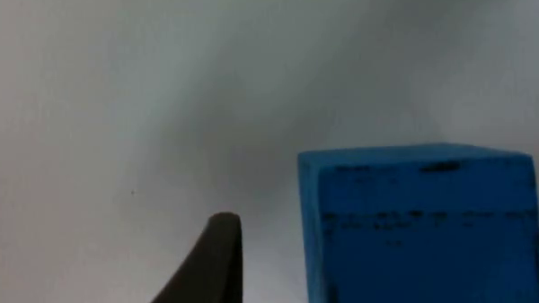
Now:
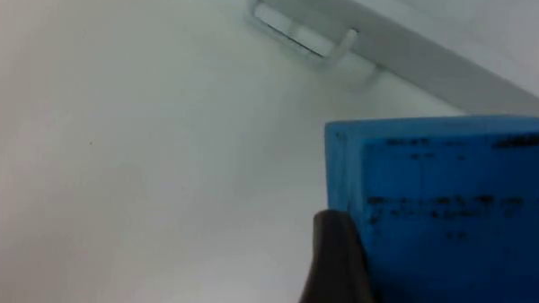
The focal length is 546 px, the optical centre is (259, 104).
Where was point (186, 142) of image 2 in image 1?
[132, 94]
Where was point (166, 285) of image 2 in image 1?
out of view
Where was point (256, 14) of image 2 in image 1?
out of view
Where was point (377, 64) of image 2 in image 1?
out of view
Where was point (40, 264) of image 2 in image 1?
out of view
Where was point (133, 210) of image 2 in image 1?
[26, 229]
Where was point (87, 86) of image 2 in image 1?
out of view
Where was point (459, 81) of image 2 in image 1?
out of view
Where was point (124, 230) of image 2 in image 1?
[9, 269]
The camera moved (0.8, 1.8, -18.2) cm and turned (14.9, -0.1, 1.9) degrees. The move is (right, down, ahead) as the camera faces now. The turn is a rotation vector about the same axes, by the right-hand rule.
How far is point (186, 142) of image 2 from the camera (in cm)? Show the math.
Match in image 1: (132, 94)
Lens distortion: small
Corrected for the turn = (132, 94) rotated by (-14.9, 0.1, -1.9) degrees = (131, 243)
Shift in y = 243 − 142 = 101 px
Pixels from centre = 243 − 104 = 139 px
Depth = (focal length × move down − pixels from centre × move ahead) / shift = (546 × 1.8 − 139 × (-18.2)) / 101 = (982.8 − (-2529.8)) / 101 = 3512.6 / 101 = 34.8 cm
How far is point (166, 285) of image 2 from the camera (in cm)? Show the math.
Match in image 1: out of view, so can't triangulate
Estimated depth ≈ 32.3 cm
